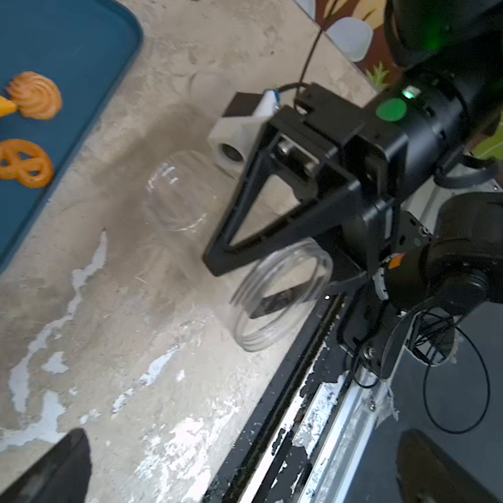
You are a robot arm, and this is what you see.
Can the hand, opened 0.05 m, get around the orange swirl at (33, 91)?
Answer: Yes
